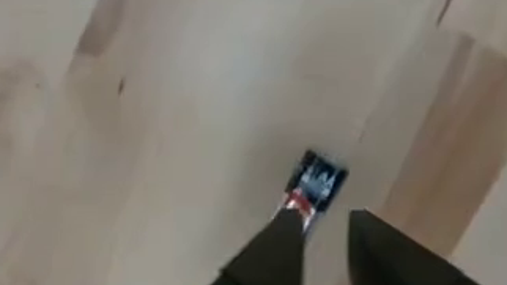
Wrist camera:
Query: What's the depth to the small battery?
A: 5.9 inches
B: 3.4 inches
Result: A
